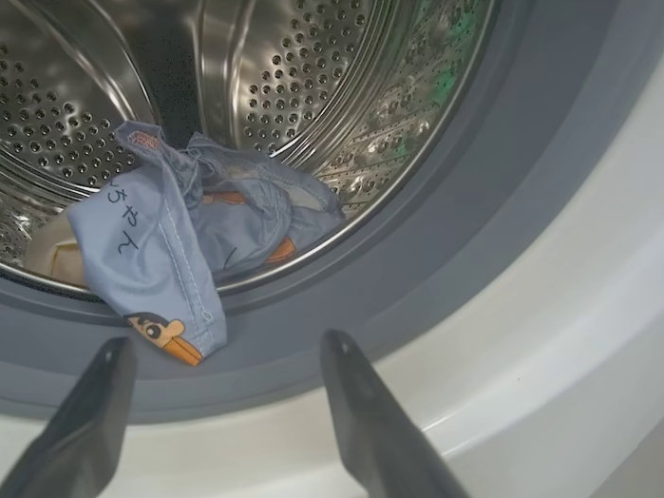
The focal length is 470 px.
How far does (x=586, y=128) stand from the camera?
0.179 metres

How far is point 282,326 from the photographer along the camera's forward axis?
0.737ft

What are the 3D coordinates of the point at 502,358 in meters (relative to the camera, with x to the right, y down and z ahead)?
(0.070, 0.046, 0.212)

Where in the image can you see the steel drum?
(13,73)

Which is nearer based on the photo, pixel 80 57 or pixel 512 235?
pixel 512 235

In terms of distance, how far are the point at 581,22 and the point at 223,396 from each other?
0.609 feet

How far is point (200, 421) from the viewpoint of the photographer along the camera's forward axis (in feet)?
0.606

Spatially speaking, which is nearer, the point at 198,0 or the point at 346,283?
the point at 346,283

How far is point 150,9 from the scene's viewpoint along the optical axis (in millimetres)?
399

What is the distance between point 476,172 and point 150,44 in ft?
1.129

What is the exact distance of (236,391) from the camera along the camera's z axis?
19.2cm

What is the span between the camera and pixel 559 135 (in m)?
0.175

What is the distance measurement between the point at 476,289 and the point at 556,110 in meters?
0.072

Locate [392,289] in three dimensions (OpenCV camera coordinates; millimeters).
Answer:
(26, 18, 217)

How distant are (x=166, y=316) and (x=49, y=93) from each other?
34.9cm

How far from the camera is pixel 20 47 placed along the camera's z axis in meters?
0.382

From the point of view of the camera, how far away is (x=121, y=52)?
1.352 feet
